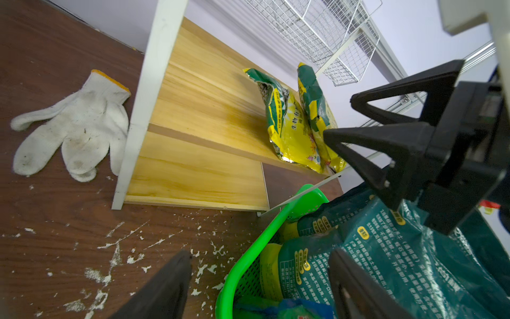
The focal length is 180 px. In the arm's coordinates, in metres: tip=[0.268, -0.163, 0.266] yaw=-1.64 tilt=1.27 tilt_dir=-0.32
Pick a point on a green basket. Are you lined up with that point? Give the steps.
Green basket: pixel (307, 203)
Where the gripper would land if lowered vertically: (144, 298)
Error right in the picture: about 0.308 m
Error up in the picture: about 0.202 m
Picture right, in the arm's axes = (cos(yaw), sin(yaw)) = (cos(-1.64), sin(-1.64)) = (-0.069, -0.998)
Picture up, in the arm's axes = (-sin(yaw), cos(yaw)) = (0.998, -0.069)
Move = error right * picture right + error up * picture up = 0.308 * (-0.069, -0.998) + 0.202 * (0.998, -0.069) = (0.180, -0.321) m
Target = tip + move = (0.268, -0.163) + (0.180, -0.321) = (0.448, -0.484) m
Length of the move = sqrt(0.180^2 + (-0.321)^2) = 0.368 m
Lined up (within 0.02 m)? 0.368 >= 0.02, so no
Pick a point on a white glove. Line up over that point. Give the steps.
White glove: pixel (87, 125)
Where the gripper would land if lowered vertically: (144, 298)
Error right in the picture: about -0.164 m
Error up in the picture: about 0.199 m
Picture right, in the arm's axes = (cos(yaw), sin(yaw)) = (cos(-1.64), sin(-1.64)) = (-0.069, -0.998)
Picture up, in the arm's axes = (-sin(yaw), cos(yaw)) = (0.998, -0.069)
Move = error right * picture right + error up * picture up = -0.164 * (-0.069, -0.998) + 0.199 * (0.998, -0.069) = (0.210, 0.150) m
Target = tip + move = (0.268, -0.163) + (0.210, 0.150) = (0.478, -0.013) m
Length of the move = sqrt(0.210^2 + 0.150^2) = 0.258 m
Lined up already (within 0.02 m)? 0.258 >= 0.02, so no
